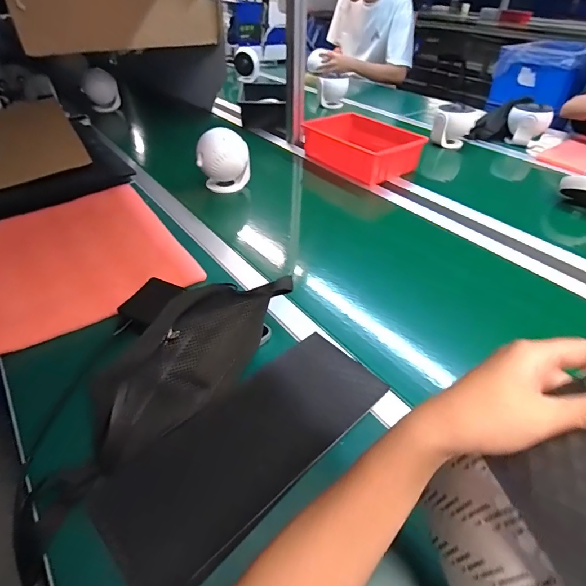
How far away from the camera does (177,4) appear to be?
1084 mm

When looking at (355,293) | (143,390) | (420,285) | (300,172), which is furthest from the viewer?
(300,172)

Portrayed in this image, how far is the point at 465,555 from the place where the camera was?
25.1cm

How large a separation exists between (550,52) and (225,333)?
2.367 meters

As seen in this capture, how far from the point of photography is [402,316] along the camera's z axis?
997mm

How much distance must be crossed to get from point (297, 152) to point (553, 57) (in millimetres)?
1655

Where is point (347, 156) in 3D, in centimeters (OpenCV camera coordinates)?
(14.4, -35.4, 97.1)

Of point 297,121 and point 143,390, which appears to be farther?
point 297,121

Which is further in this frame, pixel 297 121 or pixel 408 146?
pixel 297 121

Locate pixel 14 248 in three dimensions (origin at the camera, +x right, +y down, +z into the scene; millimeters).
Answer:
(-501, -81, 675)

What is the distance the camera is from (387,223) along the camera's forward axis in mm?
962

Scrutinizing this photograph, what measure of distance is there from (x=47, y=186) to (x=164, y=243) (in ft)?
1.121

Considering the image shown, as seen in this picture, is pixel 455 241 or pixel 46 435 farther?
pixel 455 241

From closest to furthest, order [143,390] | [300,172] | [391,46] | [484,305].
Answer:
[143,390], [484,305], [300,172], [391,46]

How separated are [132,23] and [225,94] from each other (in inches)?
44.84

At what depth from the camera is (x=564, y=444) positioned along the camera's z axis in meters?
0.212

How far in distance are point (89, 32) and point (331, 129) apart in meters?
0.707

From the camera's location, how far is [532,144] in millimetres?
1236

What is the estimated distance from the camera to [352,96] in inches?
74.34

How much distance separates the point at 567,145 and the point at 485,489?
141.0 centimetres

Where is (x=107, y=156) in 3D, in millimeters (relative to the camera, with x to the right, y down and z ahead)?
(-447, -330, 905)

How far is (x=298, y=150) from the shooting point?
1142mm

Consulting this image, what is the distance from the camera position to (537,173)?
123.6cm
